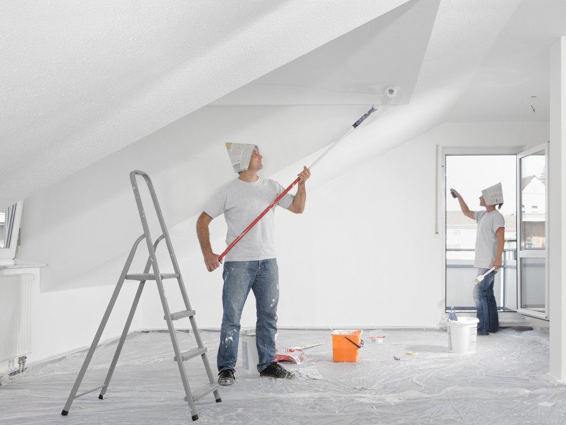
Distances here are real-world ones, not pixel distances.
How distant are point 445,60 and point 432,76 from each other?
0.23 meters

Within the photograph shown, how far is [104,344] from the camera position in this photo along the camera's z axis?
4.61 meters

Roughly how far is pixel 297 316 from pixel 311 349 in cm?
127

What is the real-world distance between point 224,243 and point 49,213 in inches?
91.3

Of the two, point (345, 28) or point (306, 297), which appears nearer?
point (345, 28)

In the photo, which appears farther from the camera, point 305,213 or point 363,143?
point 305,213

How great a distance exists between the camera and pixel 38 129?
199 centimetres

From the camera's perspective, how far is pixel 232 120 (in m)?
3.66

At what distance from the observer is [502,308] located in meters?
6.62

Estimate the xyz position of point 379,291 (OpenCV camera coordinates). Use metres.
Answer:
(0.99, 0.81, 5.74)

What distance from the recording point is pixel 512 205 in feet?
27.0

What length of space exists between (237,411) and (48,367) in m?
1.70

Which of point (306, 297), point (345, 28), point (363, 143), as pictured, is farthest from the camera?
point (306, 297)

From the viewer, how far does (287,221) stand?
18.9 feet

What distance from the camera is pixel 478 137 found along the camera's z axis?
5.81 m

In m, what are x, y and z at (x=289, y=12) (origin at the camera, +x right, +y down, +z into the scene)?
(0.02, -0.72, 2.03)

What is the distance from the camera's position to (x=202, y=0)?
1.62m

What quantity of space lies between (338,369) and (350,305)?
7.01 ft

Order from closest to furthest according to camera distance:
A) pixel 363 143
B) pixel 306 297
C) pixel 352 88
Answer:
pixel 352 88 → pixel 363 143 → pixel 306 297

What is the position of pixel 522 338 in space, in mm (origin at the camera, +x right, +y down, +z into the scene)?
(2070, 1088, 4841)

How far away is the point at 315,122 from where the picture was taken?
3764 millimetres

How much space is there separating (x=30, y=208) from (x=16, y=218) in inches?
4.4

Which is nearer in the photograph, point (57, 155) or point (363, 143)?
point (57, 155)
